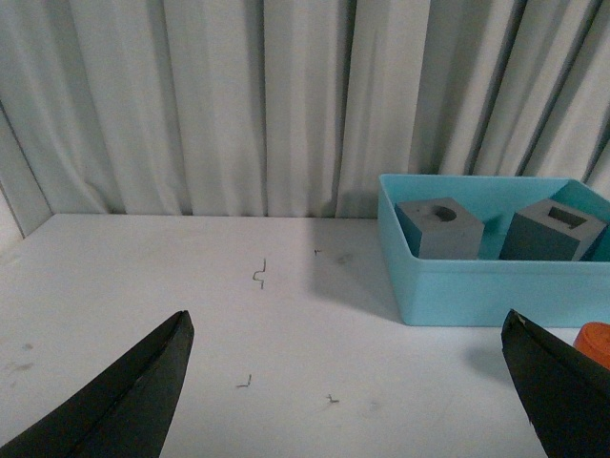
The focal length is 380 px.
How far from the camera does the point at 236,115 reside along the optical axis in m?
0.576

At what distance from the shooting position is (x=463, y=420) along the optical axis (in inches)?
14.05

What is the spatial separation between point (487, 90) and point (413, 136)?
0.121 meters

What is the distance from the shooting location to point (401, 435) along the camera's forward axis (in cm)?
34.4

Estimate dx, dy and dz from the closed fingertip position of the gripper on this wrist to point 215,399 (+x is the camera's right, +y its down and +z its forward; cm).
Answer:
(-9.7, 14.1, 27.2)

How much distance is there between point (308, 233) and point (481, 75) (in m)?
0.346

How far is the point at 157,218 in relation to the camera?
678 millimetres

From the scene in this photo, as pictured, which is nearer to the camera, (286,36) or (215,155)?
(286,36)

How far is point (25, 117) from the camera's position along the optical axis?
568 millimetres

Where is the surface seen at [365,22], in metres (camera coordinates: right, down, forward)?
(0.079, -0.277, 0.493)

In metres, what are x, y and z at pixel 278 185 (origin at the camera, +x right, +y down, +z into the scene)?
(-0.044, -0.083, 0.645)

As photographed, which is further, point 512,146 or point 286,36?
point 512,146

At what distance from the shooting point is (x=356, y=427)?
1.148 ft

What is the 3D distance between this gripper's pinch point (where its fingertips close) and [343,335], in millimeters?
362

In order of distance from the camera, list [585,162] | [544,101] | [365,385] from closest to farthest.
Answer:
[365,385] → [544,101] → [585,162]

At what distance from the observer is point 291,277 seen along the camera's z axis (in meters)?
0.540

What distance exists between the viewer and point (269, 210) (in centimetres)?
68.2

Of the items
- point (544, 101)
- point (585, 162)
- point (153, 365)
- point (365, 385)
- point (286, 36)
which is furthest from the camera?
point (585, 162)

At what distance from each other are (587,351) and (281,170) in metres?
0.460

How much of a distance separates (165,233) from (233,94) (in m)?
0.252

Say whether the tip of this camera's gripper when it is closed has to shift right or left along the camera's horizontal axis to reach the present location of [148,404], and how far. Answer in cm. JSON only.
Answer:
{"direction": "left", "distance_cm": 4.1}

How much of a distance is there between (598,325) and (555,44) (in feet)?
1.216

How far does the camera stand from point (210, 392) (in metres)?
0.380

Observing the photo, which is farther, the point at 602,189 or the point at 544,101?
the point at 602,189

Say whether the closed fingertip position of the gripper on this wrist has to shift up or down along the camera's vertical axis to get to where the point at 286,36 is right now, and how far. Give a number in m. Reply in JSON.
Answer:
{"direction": "up", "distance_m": 0.284}

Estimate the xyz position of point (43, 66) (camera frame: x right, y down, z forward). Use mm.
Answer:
(-369, -237, 532)

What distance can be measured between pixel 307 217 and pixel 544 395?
0.609 meters
